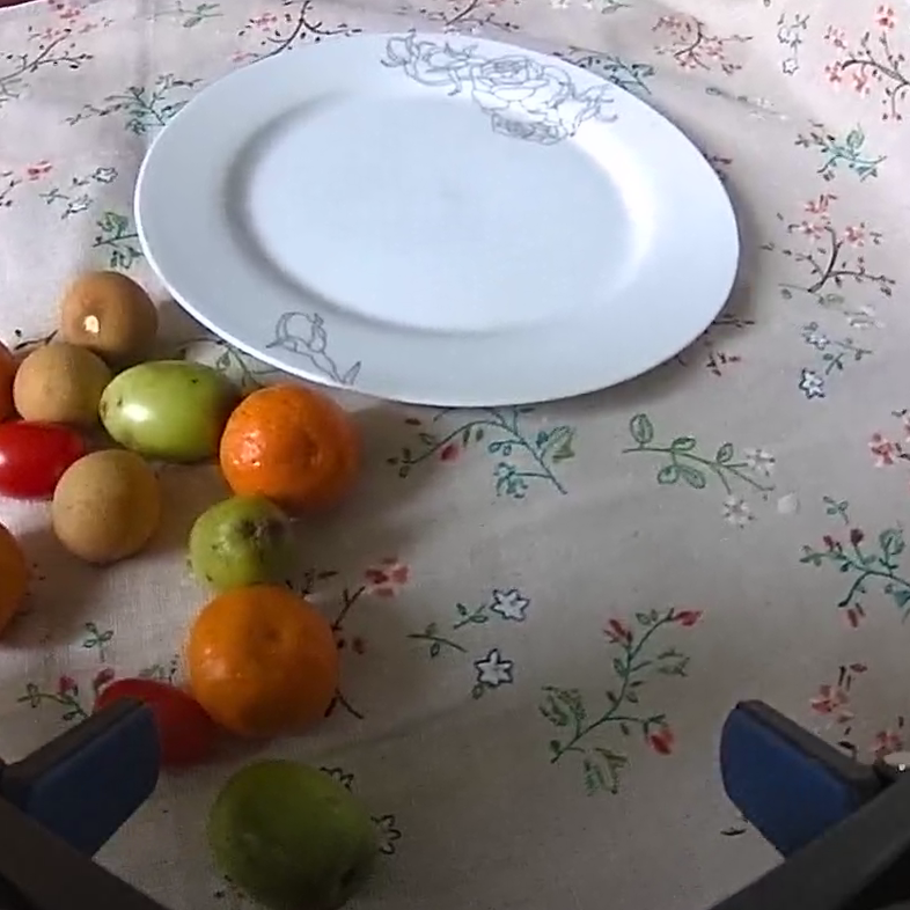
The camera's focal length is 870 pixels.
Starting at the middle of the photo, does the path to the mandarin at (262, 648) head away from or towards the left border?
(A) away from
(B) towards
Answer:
B
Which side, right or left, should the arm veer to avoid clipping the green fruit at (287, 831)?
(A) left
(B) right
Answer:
B
